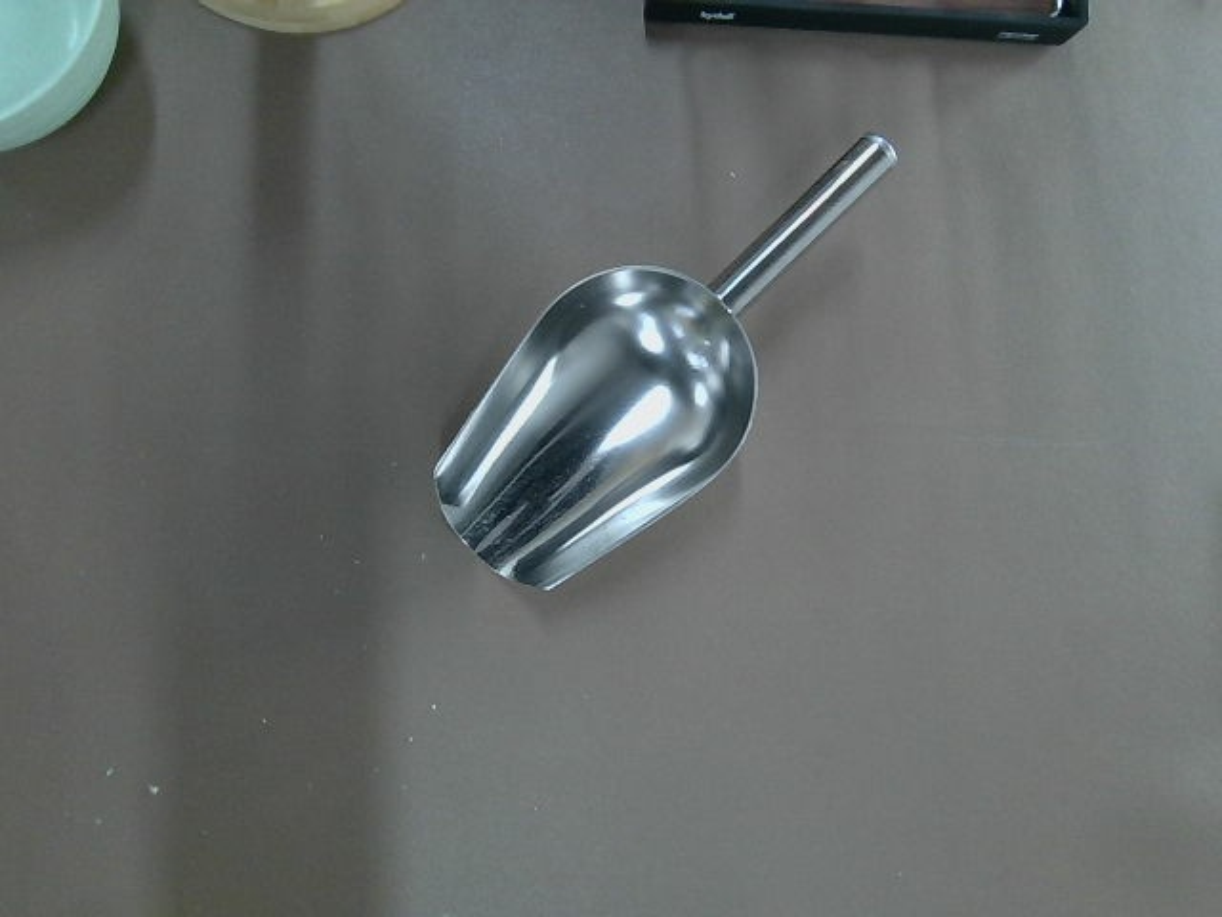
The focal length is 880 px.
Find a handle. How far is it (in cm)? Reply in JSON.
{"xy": [802, 220], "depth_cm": 36.4}
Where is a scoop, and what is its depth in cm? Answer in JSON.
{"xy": [604, 421], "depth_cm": 36.7}
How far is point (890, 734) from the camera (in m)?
0.395
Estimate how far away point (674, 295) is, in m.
0.367
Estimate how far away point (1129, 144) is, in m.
0.433
